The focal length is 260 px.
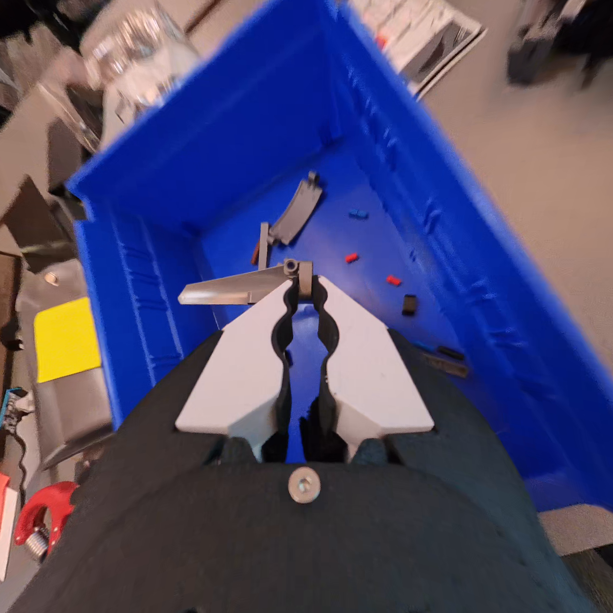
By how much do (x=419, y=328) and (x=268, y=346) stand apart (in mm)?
142

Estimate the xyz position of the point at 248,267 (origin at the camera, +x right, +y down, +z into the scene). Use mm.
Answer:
(-55, -38, 247)

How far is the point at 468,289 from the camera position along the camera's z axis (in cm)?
13.4

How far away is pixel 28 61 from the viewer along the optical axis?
6.624 ft

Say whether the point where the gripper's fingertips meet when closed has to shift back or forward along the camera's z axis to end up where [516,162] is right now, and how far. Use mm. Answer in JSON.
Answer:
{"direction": "forward", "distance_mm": 32}

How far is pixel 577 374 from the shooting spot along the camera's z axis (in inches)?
3.47

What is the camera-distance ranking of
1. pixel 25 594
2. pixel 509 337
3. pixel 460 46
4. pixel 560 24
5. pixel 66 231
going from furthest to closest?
1. pixel 66 231
2. pixel 460 46
3. pixel 560 24
4. pixel 509 337
5. pixel 25 594

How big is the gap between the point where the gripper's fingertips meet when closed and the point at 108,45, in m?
0.354

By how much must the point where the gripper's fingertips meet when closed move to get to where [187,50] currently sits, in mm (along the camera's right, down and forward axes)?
(-120, -244, 108)

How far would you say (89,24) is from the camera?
149.3 cm

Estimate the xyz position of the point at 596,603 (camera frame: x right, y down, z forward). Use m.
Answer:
(0.307, 0.314, 0.272)

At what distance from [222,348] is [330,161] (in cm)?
20.9

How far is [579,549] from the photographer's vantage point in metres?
0.150

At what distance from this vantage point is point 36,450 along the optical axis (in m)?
0.288

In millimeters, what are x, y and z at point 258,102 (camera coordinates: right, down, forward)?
(-34, -145, 182)

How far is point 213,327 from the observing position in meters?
0.246

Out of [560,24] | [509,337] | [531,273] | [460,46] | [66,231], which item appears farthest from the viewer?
[66,231]

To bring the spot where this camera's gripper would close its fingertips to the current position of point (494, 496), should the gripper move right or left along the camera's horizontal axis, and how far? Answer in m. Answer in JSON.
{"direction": "right", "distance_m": 0.037}

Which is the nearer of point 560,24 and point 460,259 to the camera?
point 460,259

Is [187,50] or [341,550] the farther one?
[187,50]

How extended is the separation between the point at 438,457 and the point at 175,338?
198 mm

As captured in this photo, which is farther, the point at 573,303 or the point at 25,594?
the point at 573,303

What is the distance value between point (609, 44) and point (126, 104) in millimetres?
380

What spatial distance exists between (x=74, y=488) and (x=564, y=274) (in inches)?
17.55

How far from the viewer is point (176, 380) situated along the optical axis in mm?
75

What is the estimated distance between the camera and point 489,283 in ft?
0.374

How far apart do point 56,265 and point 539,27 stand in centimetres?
47.6
